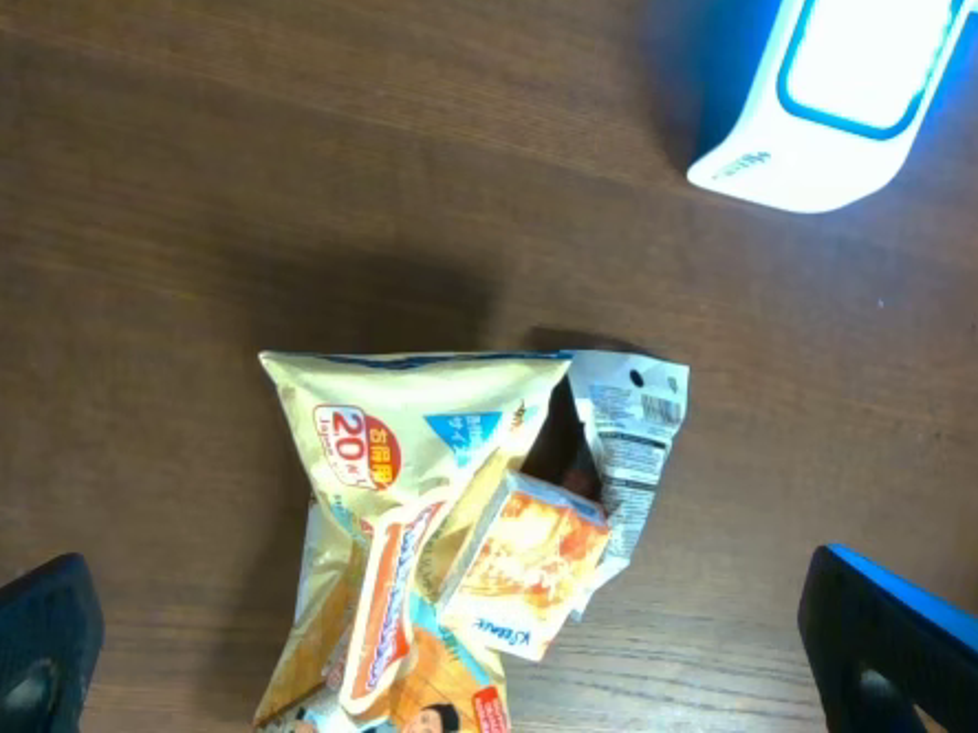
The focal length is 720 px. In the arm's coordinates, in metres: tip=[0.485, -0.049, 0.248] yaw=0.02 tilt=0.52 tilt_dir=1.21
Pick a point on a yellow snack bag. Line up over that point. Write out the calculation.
Yellow snack bag: at (417, 425)
Going straight down, the gripper lands at: (353, 437)
Gap right in the picture ~ 0.025 m
Gap up in the picture ~ 0.003 m
Picture right, in the arm's axes = (cos(yaw), sin(yaw)) = (cos(0.02), sin(0.02)) = (1.000, 0.020)
Picture up, in the arm's axes = (-sin(yaw), cos(yaw)) = (-0.020, 1.000)
Move = gap right * picture right + gap up * picture up = 0.025 * (1.000, 0.020) + 0.003 * (-0.020, 1.000) = (0.025, 0.004) m
New position = tip + move = (0.485, -0.049) + (0.025, 0.004) = (0.510, -0.045) m
Distance to move = sqrt(0.025**2 + 0.004**2) = 0.025 m
Lined up before the move (within 0.02 m)? 0.025 >= 0.02, so no
